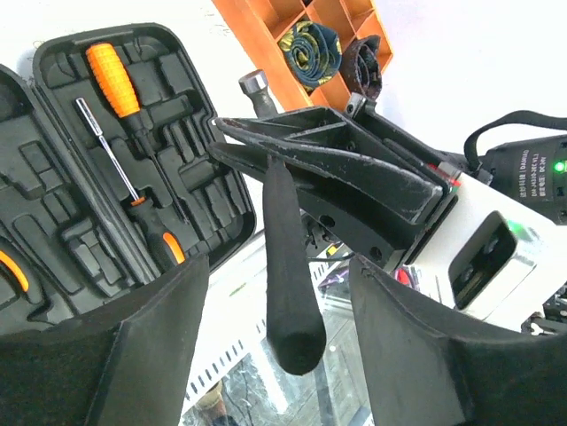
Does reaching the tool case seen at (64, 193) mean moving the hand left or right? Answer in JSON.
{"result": "left"}

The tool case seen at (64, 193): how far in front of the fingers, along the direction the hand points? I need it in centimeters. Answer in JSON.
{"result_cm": 13}

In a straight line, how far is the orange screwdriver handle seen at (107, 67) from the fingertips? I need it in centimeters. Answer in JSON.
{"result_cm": 27}

